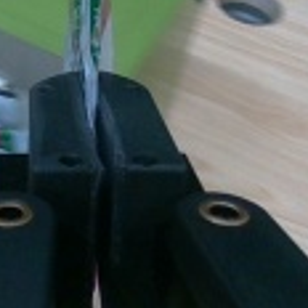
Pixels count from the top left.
- Is the surface at x=179, y=1 less than 100 mm from the camera? (Y/N)
= N
- Which is nearer to the camera, would you say: the surface at x=134, y=102 or the surface at x=56, y=43?
= surface at x=134, y=102
- Which is farther away in this picture, the surface at x=179, y=298 or the surface at x=56, y=51?
= surface at x=56, y=51
